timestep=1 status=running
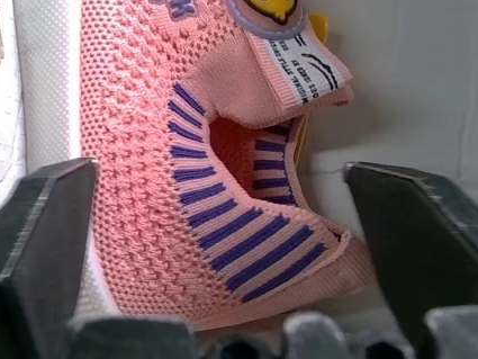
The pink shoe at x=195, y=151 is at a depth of 11.1 cm.
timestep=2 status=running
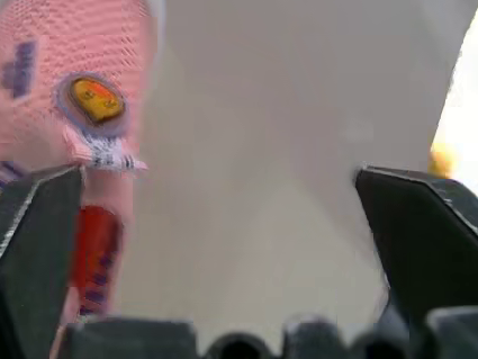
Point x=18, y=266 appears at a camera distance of 6.4 cm.
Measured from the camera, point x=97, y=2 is 15.6 cm away.
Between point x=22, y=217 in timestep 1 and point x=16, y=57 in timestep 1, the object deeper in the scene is point x=16, y=57 in timestep 1.
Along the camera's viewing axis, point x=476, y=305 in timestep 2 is 7.2 cm out.
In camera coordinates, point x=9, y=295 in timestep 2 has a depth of 6.0 cm.
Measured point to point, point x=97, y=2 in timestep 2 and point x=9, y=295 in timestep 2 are 12.8 cm apart.
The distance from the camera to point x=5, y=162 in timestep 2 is 12.5 cm.
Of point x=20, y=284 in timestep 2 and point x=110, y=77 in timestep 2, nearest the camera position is point x=20, y=284 in timestep 2.
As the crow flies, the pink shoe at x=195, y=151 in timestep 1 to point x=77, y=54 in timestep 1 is 3.7 cm.
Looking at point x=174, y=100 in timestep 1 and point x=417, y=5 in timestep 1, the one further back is point x=417, y=5 in timestep 1.
